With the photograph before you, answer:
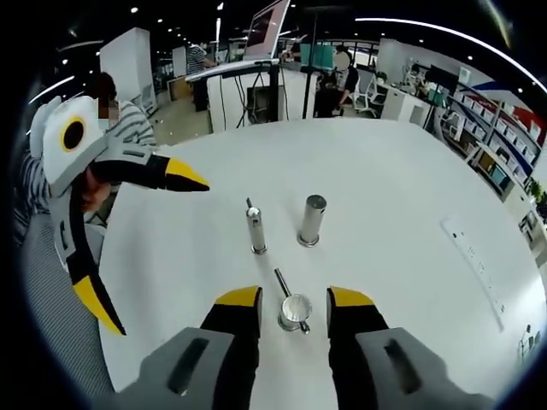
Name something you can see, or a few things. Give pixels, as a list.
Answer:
- cotter pin (280, 279)

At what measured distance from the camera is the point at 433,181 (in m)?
0.331

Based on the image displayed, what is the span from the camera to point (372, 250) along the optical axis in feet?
0.684

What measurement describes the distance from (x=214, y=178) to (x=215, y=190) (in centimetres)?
3.2

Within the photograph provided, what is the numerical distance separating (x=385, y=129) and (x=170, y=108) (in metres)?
4.515

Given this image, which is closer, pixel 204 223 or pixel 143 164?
pixel 143 164

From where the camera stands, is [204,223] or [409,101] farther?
[409,101]

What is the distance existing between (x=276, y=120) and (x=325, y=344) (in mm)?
782

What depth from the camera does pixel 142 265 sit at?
174 millimetres

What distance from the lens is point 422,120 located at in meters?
2.451

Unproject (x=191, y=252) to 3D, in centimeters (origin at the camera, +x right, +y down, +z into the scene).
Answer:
(-11.4, 5.3, 19.7)

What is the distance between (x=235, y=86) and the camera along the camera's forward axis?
1422 mm

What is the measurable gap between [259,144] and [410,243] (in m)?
0.341

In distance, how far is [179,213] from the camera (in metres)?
0.236

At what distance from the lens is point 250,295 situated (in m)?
0.095

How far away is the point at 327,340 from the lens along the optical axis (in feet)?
0.454

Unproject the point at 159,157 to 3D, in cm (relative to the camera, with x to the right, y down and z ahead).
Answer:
(-12.1, -5.0, 13.9)

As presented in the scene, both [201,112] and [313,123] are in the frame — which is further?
[201,112]
